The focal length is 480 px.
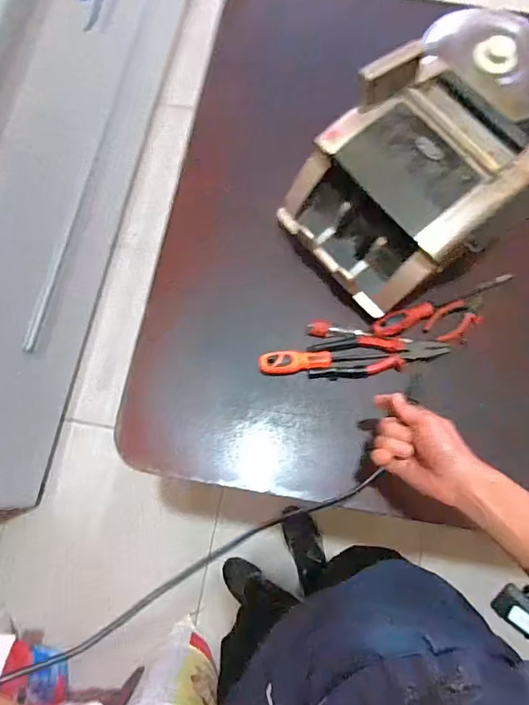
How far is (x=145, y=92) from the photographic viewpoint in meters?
1.594

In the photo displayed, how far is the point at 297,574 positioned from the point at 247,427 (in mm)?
765

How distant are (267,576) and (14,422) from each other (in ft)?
2.656

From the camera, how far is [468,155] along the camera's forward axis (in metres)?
0.644

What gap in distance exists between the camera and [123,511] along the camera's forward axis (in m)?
1.437

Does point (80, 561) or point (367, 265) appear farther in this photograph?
point (80, 561)

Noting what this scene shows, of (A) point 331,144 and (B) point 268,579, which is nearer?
(A) point 331,144

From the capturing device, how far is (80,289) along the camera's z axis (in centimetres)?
141.3

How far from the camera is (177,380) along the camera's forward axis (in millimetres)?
726

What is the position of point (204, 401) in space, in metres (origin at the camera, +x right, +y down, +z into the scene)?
(-0.090, 0.074, 0.725)

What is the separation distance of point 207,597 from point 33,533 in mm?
541

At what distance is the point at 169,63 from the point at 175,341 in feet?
4.638

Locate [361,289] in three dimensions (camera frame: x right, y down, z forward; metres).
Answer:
(0.149, -0.095, 0.738)

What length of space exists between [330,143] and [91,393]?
1.084 meters

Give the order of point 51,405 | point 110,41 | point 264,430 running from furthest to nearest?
point 51,405 → point 110,41 → point 264,430

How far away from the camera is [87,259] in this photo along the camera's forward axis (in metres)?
1.419

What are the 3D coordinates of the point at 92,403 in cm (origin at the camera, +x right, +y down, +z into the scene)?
(-51.8, 15.5, 145.1)

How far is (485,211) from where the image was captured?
62.2 cm

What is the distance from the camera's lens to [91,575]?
1.411m

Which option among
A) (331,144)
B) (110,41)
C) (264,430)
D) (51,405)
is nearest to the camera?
(331,144)

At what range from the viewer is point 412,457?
545 millimetres

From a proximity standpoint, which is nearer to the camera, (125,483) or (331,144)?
(331,144)

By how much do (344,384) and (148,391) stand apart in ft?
0.959
